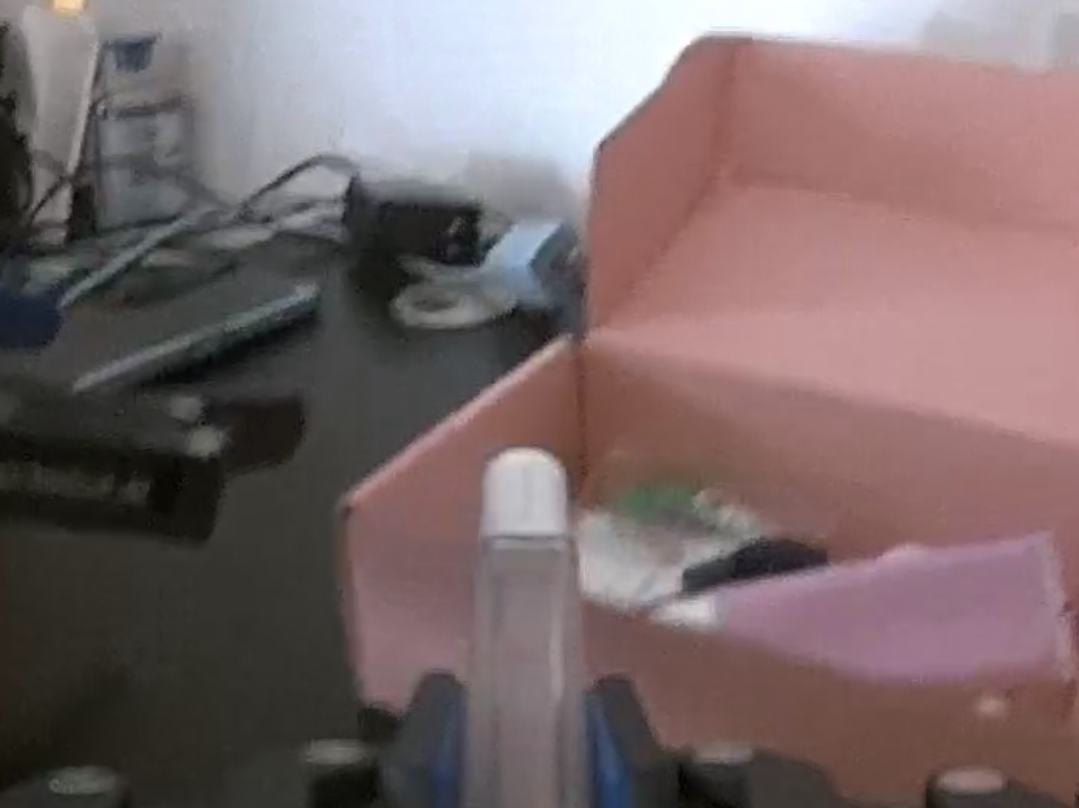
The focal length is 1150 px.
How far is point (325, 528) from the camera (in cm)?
36.2
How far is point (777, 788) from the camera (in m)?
0.093
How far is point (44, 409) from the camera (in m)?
0.200
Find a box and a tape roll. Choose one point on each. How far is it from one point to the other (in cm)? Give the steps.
Box: at (895, 294), depth: about 34.4 cm
Tape roll: at (431, 308), depth: about 52.7 cm
Gap across the image: about 15.8 cm
Depth gap = 52.7 - 34.4 = 18.3 cm
Distance = sqrt(gap across the image^2 + depth gap^2) = sqrt(15.8^2 + 18.3^2) = 24.2 cm
